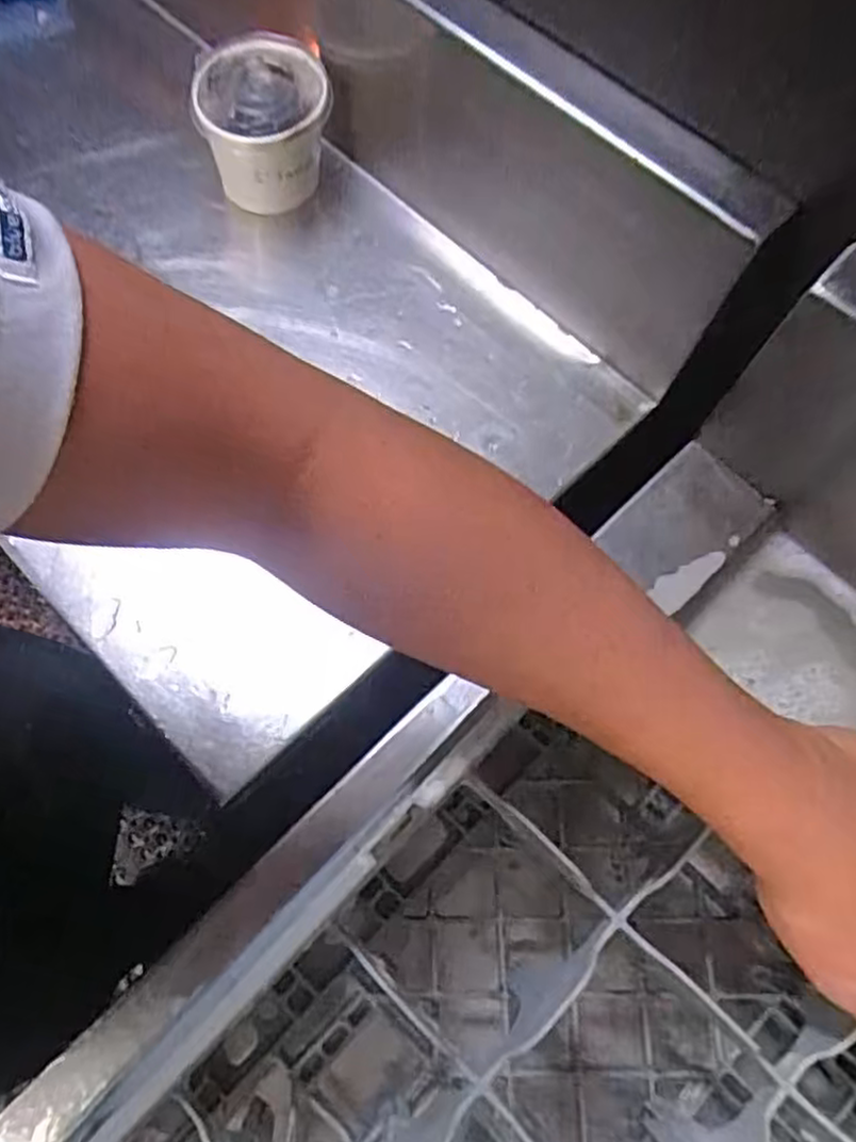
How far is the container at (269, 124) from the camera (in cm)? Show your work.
Opposite edges: (261, 32), (261, 216)
Actual size ≈ 13.8 cm
Size in the image = 216 - 32 = 184 px
Focal length ≈ 770 px
Depth = focal length · actual size / size in the image = 770 · 13.8 / 184 = 57.8 cm
